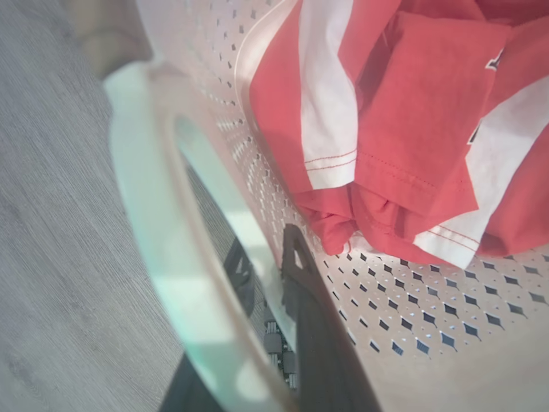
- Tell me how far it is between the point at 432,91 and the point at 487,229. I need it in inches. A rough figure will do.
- 3 inches
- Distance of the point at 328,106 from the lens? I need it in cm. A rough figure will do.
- 13 centimetres
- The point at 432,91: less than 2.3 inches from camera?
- no
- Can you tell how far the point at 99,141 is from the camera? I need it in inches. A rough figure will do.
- 16 inches
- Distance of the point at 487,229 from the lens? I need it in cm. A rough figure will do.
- 16 centimetres
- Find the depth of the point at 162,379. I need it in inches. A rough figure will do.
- 19 inches
